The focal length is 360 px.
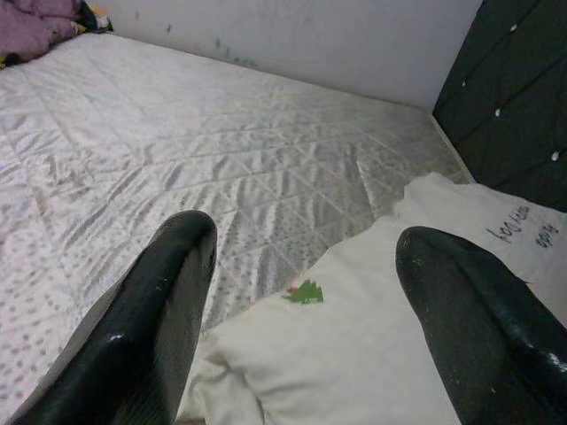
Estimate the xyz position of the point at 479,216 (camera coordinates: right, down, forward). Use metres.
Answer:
(0.279, 0.007, 0.517)

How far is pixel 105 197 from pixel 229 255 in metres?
0.247

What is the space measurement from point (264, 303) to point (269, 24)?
46.39 inches

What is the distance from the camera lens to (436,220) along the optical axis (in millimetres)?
535

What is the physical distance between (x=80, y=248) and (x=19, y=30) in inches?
37.33

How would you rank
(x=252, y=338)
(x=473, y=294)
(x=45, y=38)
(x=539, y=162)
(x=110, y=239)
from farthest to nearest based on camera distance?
(x=45, y=38)
(x=539, y=162)
(x=110, y=239)
(x=252, y=338)
(x=473, y=294)

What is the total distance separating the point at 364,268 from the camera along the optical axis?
0.412m

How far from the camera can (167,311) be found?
0.215 ft

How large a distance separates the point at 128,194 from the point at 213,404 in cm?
40.0

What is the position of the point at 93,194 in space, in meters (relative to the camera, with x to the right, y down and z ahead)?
(-0.331, -0.030, 0.619)

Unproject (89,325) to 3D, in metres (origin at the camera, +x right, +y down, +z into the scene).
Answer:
(-0.033, 0.019, 0.061)

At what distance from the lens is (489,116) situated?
971mm

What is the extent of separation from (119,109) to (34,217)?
425mm

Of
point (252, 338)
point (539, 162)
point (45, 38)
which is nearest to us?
point (252, 338)

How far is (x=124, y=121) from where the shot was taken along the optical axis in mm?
840

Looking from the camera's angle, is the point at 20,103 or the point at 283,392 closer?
the point at 283,392

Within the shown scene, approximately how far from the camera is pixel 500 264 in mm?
76

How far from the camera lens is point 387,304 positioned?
1.192 ft

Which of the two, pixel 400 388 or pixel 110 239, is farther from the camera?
pixel 110 239

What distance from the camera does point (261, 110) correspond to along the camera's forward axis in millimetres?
1059

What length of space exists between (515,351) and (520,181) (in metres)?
0.885

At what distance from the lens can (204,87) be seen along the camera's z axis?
1.112 m

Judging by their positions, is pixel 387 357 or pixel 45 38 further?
pixel 45 38
